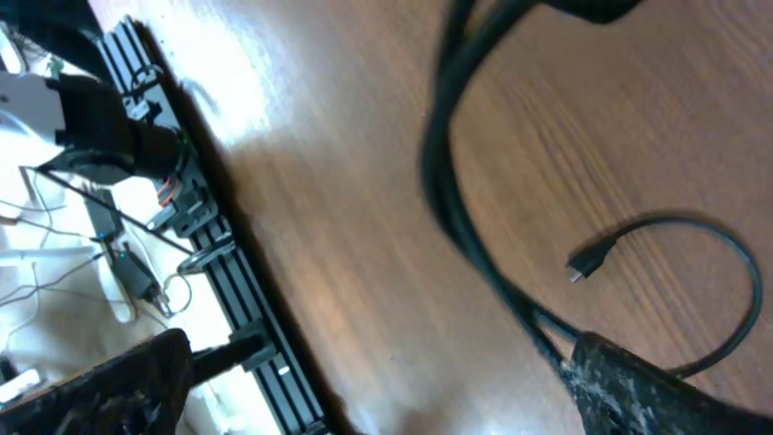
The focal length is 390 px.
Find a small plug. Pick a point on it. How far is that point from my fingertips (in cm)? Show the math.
Where the fingertips would meet: pixel (382, 359), depth ≈ 9.5 cm
Small plug: pixel (586, 260), depth ≈ 35.4 cm
Forward = object depth - fingertip depth = 35.4 - 9.5 = 25.9 cm
Right of the fingertips ≈ 18.4 cm
Down from the fingertips ≈ 0.6 cm
Total distance = sqrt(forward^2 + right^2 + down^2) = sqrt(25.9^2 + 18.4^2 + 0.6^2) = 31.8 cm
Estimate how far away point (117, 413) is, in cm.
7.0
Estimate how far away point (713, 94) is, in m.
0.329
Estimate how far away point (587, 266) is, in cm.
35.3
